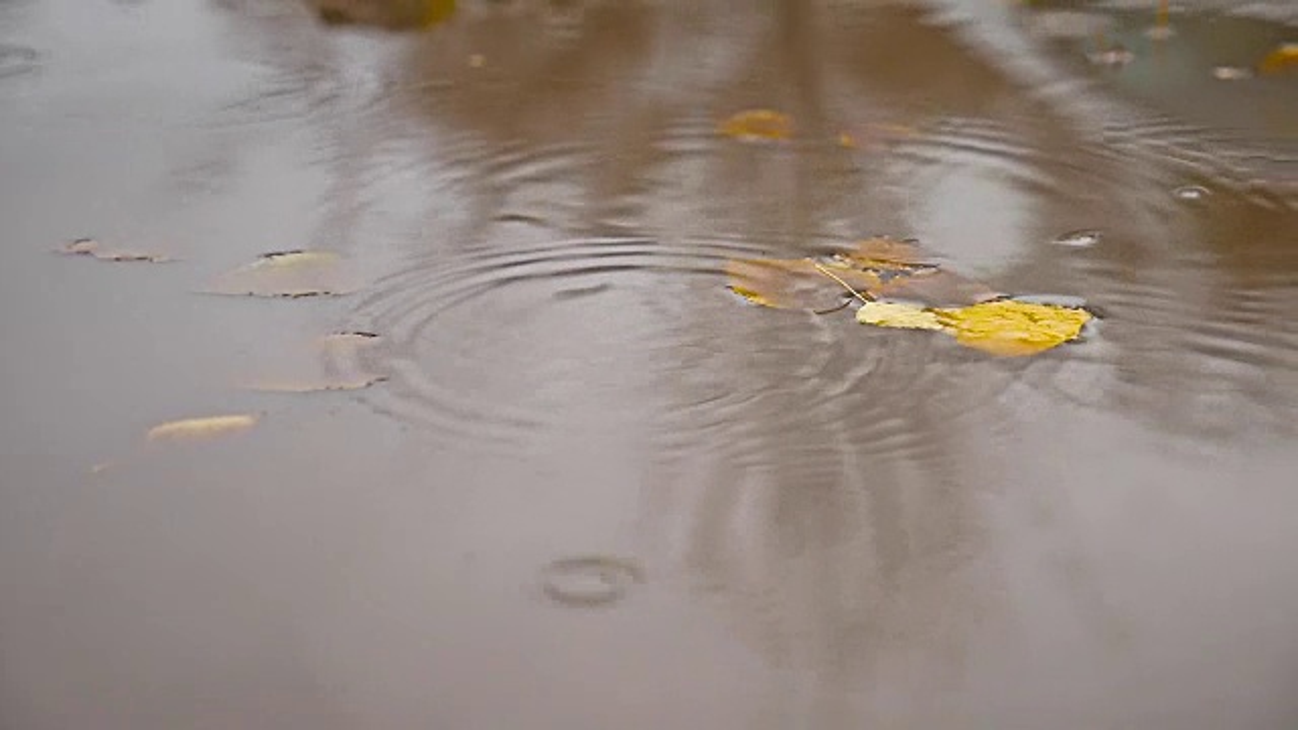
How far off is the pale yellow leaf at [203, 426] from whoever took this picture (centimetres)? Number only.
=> 106.0
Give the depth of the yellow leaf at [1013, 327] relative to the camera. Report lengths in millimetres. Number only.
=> 1129
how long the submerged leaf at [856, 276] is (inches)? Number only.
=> 5.0
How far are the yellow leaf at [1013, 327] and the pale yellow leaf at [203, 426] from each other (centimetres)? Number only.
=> 36.3
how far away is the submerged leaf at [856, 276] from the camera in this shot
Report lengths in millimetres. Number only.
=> 1186
